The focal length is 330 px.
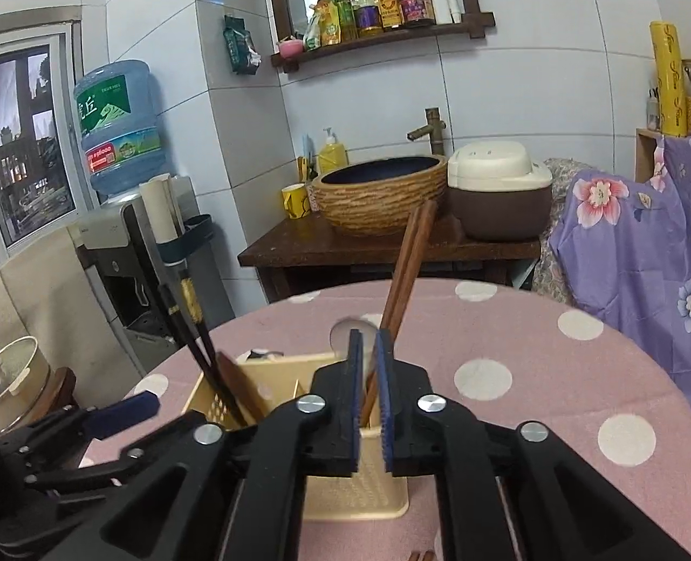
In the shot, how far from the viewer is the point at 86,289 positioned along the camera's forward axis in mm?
864

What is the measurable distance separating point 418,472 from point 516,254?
2.220 feet

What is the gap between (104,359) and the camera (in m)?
0.916

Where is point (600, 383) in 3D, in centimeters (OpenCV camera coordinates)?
(29.0, 12.7, 28.7)

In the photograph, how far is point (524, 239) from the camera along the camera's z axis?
631 mm

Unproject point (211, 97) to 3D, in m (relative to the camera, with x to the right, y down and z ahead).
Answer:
(-0.385, -0.500, 0.770)

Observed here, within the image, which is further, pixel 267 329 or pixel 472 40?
pixel 472 40

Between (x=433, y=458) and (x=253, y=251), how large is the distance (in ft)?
2.976

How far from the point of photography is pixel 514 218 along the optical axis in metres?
0.596

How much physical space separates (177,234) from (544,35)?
4.118 ft

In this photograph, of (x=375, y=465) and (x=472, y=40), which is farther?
(x=472, y=40)

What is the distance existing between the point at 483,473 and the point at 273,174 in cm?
113.0

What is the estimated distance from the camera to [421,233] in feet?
0.601

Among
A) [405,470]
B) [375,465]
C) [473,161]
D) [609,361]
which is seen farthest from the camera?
[473,161]

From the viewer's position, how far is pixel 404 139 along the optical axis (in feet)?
3.413

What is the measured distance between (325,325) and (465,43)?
3.126ft

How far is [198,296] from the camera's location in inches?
38.70

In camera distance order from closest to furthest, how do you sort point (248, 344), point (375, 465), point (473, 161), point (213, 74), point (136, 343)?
point (375, 465), point (248, 344), point (473, 161), point (213, 74), point (136, 343)

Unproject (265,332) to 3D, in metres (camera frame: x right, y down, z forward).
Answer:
(-0.135, 0.089, 0.544)

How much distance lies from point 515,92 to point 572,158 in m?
0.294

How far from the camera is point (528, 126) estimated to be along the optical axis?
2.869ft

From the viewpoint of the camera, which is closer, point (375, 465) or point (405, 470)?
point (405, 470)

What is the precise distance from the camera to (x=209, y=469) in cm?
5.9
